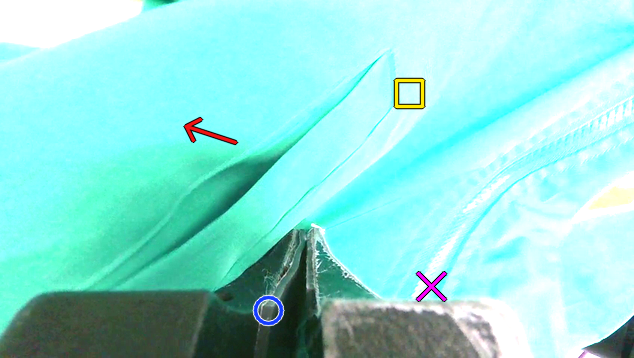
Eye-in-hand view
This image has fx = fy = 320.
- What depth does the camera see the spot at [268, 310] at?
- 6.0 cm
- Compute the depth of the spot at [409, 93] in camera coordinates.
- 17.0 cm
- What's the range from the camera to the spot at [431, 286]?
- 19.7 cm
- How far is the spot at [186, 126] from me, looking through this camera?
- 11.7 cm
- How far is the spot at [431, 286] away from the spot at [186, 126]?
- 16.5 cm
